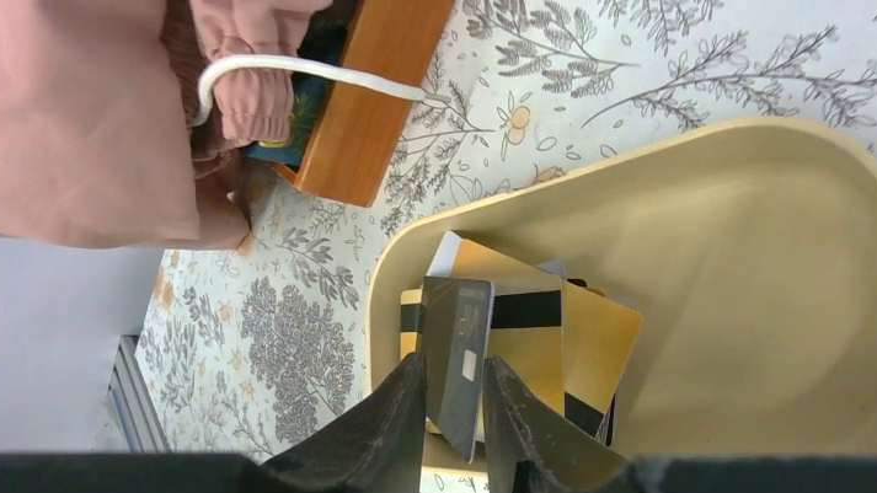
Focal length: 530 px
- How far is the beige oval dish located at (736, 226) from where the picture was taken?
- 6.8 in.
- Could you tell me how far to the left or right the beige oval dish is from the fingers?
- Right: 3.6 in.
